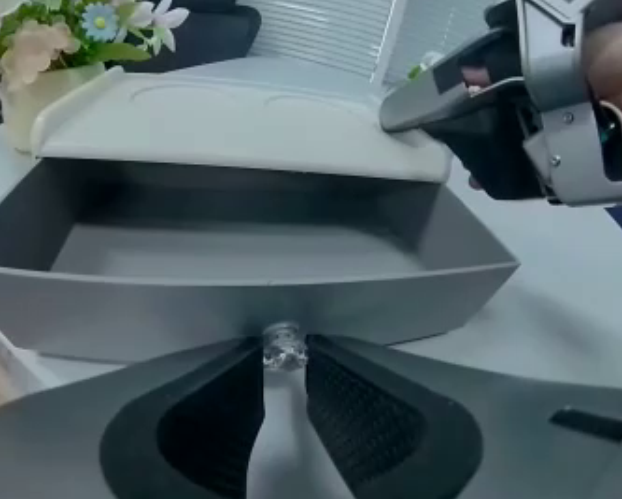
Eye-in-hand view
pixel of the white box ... 245,129
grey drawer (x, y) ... 230,285
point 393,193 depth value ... 215 mm.
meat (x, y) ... Not found.
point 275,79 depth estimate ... 566 mm.
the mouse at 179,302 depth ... Can't see any mouse.
